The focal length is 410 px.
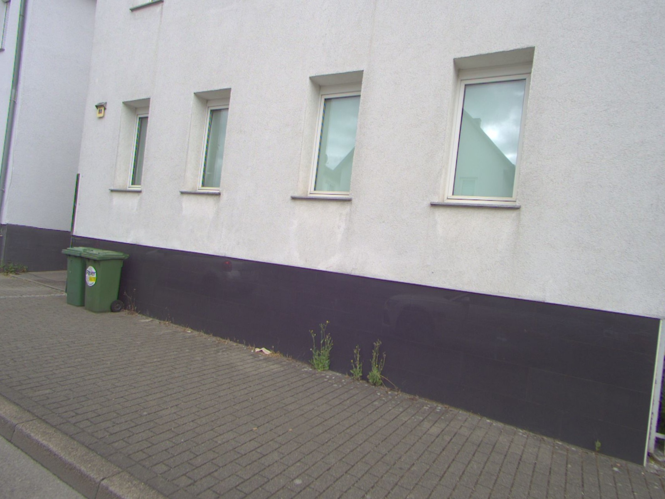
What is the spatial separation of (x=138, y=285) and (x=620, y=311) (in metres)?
6.45

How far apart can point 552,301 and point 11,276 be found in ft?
34.5

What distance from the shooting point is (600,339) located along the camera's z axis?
3.45 m

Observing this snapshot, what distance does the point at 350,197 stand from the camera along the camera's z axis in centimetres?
497

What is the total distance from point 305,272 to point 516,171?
2577mm

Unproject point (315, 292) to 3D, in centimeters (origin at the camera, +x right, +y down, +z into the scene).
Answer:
(-20, 49, 493)

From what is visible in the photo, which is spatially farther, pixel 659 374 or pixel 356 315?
pixel 356 315

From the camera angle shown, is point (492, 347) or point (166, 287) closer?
point (492, 347)

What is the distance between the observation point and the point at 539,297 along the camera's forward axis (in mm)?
3757

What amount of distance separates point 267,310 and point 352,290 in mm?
1288

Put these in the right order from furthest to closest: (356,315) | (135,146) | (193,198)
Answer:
(135,146), (193,198), (356,315)

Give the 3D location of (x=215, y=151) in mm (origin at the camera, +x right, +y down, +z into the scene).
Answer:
(-1910, -1528, 6726)

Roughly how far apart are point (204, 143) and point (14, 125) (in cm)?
604

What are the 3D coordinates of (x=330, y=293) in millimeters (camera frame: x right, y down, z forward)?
(-28, 504, 4835)

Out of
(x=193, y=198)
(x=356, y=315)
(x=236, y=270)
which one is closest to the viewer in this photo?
(x=356, y=315)

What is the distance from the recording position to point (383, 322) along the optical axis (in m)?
4.48

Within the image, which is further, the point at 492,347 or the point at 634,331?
the point at 492,347

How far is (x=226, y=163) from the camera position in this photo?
5.87 m

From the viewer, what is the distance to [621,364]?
339 centimetres

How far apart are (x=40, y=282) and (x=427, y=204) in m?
8.49

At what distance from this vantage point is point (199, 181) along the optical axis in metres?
6.53

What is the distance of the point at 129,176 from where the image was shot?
7423mm

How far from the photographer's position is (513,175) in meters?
4.24
